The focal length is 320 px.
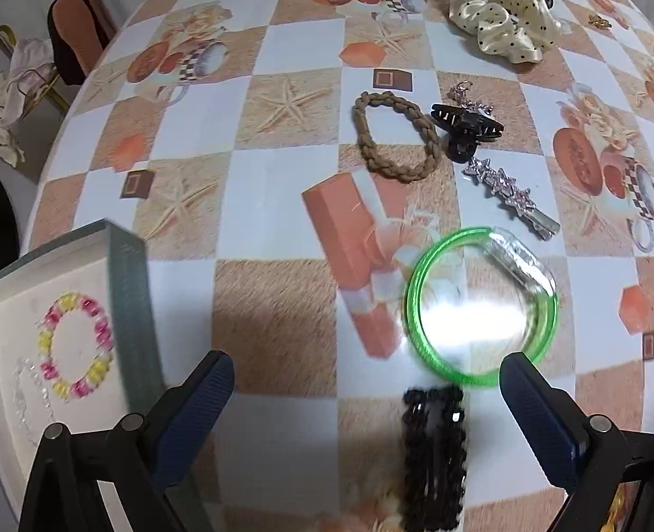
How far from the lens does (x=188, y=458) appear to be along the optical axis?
0.07 m

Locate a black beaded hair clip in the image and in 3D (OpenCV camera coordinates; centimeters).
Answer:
(434, 459), at (4.7, 9.1, 12.6)

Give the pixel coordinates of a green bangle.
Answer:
[481, 307]

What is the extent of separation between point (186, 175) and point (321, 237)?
0.10 m

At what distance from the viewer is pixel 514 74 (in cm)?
17.9

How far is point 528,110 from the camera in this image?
170 mm

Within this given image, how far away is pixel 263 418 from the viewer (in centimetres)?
14.4

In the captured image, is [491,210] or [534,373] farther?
[491,210]

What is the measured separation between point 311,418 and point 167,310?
0.310ft

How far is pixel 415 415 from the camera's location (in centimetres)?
13.5

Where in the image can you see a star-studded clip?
(510,196)

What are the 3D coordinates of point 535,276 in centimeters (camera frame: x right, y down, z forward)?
(10.9, 0.6, 14.6)

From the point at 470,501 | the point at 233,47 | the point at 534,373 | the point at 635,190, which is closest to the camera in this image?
the point at 534,373

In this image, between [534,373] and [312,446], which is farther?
[312,446]

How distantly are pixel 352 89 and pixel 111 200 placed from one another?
0.17m

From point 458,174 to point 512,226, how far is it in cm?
4.2

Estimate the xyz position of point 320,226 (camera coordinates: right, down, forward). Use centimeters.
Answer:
(-0.4, -2.0, 16.4)

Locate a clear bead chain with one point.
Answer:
[29, 396]

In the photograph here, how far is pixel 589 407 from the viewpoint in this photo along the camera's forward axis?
0.12 metres

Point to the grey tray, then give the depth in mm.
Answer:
(132,302), 145 mm

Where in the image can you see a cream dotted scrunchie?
(505, 15)

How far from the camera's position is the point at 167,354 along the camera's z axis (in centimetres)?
15.6

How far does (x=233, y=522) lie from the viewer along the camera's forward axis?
0.431ft
